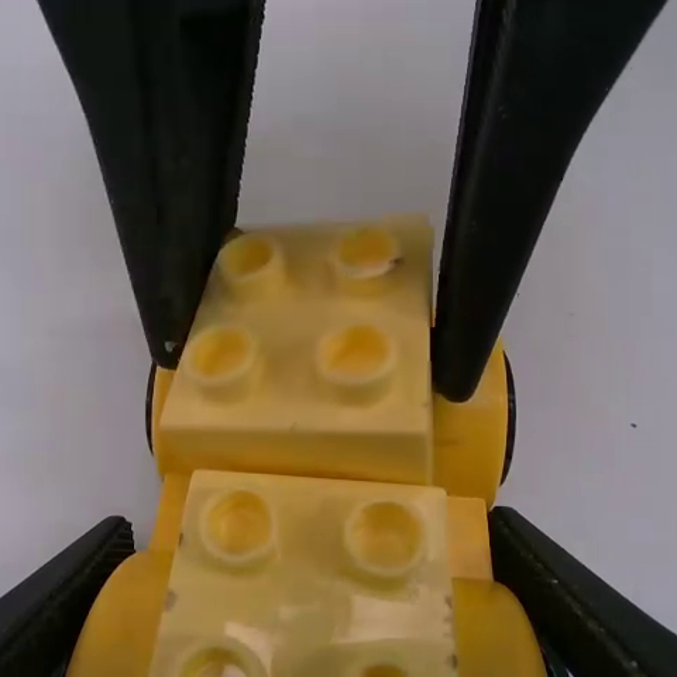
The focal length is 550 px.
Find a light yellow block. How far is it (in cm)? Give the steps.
Pixel: (302, 577)
Endpoints: (171, 574), (449, 574)
Size in the image = 449 − 171 = 278 px
True size ≈ 3.1 cm
Distance from the camera = focal length × true size ÷ size in the image = 550 × 3.1 ÷ 278 = 6.1 cm
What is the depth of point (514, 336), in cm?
12.5
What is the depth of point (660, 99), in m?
0.176
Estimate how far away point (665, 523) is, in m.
0.101
